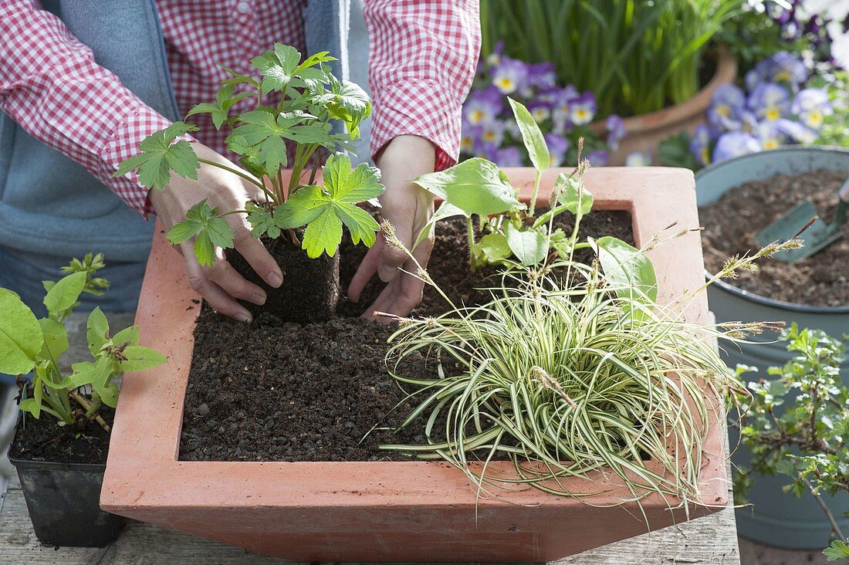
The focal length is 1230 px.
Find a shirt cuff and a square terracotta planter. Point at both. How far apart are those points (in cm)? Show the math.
Shirt cuff: at (127, 150), depth ~ 113.9 cm
Square terracotta planter: at (380, 490), depth ~ 99.2 cm
Difference in the image plane ~ 37.7 cm
Depth difference = 113.9 - 99.2 = 14.7 cm
Total distance = sqrt(difference in the image plane**2 + depth difference**2) = sqrt(37.7**2 + 14.7**2) = 40.5 cm
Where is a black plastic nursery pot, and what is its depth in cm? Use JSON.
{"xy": [66, 501], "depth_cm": 111.0}
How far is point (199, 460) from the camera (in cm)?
104.2
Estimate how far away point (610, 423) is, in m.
1.035
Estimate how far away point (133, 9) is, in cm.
120.8
